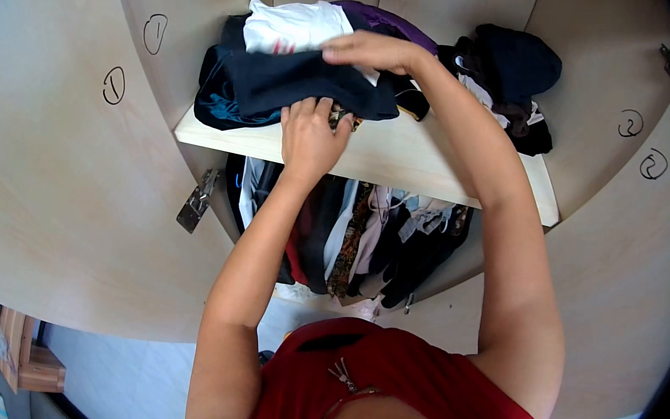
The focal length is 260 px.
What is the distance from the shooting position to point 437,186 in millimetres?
379

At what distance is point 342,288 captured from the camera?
3.408 feet

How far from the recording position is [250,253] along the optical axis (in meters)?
0.314

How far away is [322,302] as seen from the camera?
5.598 feet

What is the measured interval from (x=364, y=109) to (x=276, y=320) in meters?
1.673

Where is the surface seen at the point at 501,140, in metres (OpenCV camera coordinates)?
(0.205, -0.077, 0.262)

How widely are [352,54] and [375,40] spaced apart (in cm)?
3.8

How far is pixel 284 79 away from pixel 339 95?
0.089 metres

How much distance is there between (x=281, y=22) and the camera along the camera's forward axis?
1.309 feet

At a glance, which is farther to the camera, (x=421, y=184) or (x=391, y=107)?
(x=391, y=107)

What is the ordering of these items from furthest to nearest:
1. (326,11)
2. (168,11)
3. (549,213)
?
1. (326,11)
2. (549,213)
3. (168,11)

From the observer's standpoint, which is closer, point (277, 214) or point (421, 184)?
point (277, 214)

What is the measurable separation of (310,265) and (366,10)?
0.870 metres

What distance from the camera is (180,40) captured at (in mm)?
303

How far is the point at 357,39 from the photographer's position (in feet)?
1.019

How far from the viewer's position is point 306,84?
14.06 inches

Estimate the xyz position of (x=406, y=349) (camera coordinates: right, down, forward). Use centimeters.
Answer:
(9.7, 18.6, 30.1)

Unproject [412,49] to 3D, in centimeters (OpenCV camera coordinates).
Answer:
(10.5, -20.2, 27.9)

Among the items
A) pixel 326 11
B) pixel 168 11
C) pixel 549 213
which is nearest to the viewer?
pixel 168 11

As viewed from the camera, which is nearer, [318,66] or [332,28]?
[318,66]

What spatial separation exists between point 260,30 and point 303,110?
221 mm

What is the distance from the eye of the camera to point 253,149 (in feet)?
1.299

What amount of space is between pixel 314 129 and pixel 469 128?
0.665 ft
